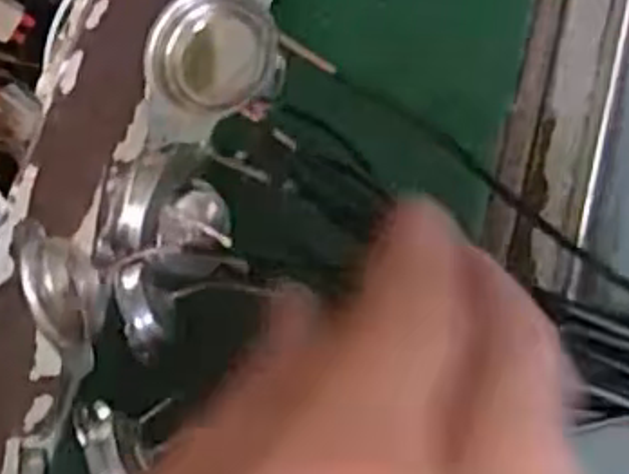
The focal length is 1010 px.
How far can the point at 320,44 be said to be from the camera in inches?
12.74

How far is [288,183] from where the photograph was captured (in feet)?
0.890

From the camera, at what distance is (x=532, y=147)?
0.309 meters

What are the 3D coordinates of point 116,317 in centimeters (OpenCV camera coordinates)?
(-5.4, 2.1, 27.6)

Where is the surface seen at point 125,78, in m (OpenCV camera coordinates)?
(-0.060, -0.051, 0.317)

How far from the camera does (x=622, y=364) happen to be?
0.254 meters

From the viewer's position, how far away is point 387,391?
0.536 ft

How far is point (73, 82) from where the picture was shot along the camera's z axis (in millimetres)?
319

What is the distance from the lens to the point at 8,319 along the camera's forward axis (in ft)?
0.977

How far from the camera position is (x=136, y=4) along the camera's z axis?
0.324 metres

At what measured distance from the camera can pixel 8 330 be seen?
297 millimetres

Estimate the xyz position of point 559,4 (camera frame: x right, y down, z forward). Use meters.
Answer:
(0.078, -0.074, 0.316)
